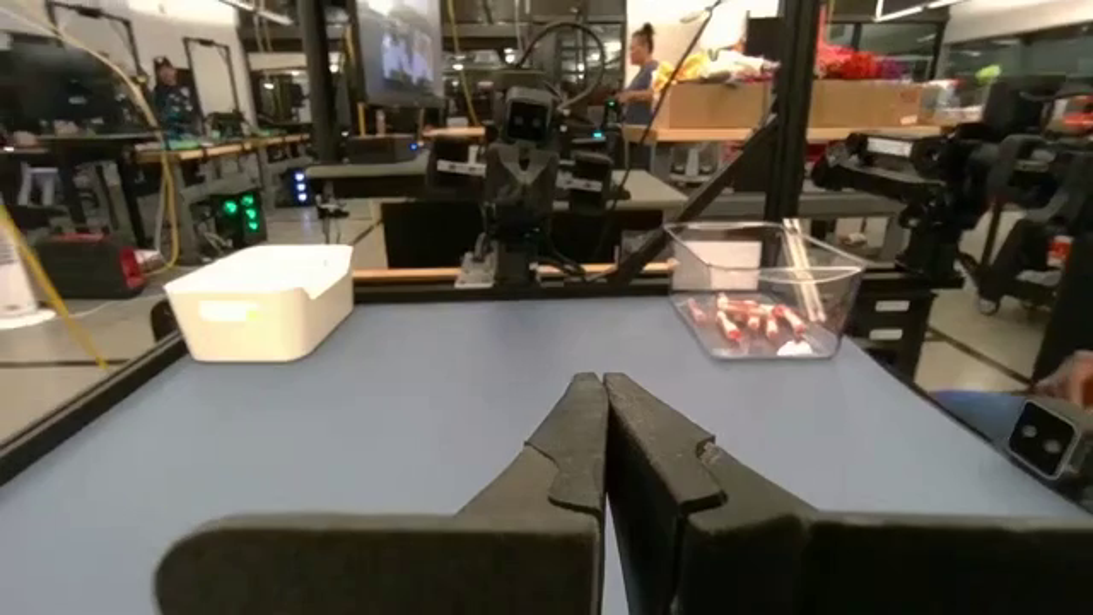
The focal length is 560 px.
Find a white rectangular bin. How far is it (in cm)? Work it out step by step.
Pixel: (263, 301)
Edges: (171, 303), (352, 303)
Size in pixels = 352 - 171 = 181 px
Actual size: about 19.2 cm
Depth = focal length * actual size / size in pixels = 560 * 19.2 / 181 = 59.4 cm
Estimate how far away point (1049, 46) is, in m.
3.972
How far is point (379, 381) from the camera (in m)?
0.533
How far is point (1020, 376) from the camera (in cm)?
226.7
